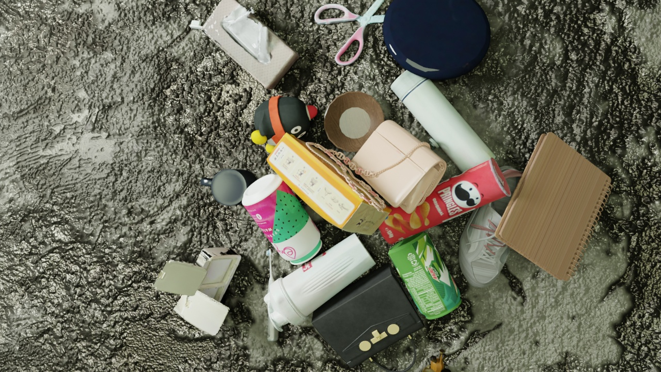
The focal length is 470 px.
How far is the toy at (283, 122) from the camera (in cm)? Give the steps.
Edges: (254, 114), (317, 114)
Actual span parallel to the image plane ~ 12.1 cm
Apparent span = 317 - 254 = 63 px
Distance from the camera = focal length * actual span / apparent span = 470 * 12.1 / 63 = 90.3 cm
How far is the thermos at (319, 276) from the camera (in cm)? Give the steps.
Edges: (268, 316), (367, 250)
Actual span parallel to the image plane ~ 22.7 cm
Apparent span = sqrt((367 - 268)**2 + (316 - 250)**2) = 119 px
Distance from the camera = focal length * actual span / apparent span = 470 * 22.7 / 119 = 89.7 cm
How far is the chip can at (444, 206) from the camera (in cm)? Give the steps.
Edges: (379, 226), (503, 175)
Actual span parallel to the image plane ~ 24.2 cm
Apparent span = sqrt((503 - 379)**2 + (226 - 175)**2) = 134 px
Distance from the camera = focal length * actual span / apparent span = 470 * 24.2 / 134 = 84.9 cm
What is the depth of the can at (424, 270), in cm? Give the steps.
Edges: (405, 239), (447, 314)
Actual span parallel to the image plane ~ 16.0 cm
Apparent span = sqrt((447 - 405)**2 + (314 - 239)**2) = 86 px
Distance from the camera = focal length * actual span / apparent span = 470 * 16.0 / 86 = 87.4 cm
